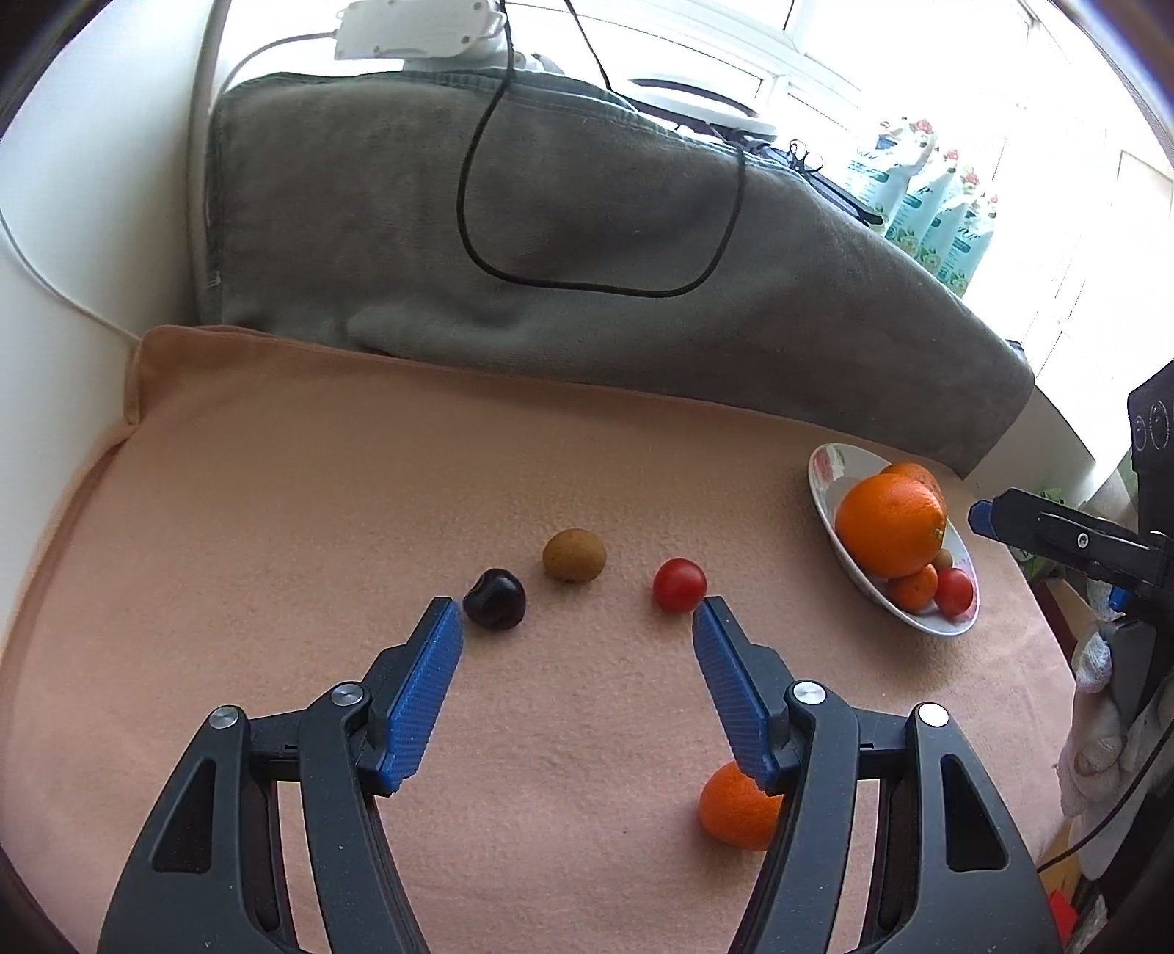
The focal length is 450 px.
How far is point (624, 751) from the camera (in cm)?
15.3
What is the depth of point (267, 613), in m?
0.148
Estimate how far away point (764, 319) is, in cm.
26.4
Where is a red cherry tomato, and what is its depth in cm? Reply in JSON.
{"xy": [680, 585], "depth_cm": 19.8}
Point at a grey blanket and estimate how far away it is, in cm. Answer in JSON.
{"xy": [551, 219], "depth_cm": 21.9}
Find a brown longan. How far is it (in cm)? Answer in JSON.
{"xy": [574, 555], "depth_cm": 19.5}
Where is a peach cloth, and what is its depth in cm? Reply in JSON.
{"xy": [293, 514], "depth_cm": 18.5}
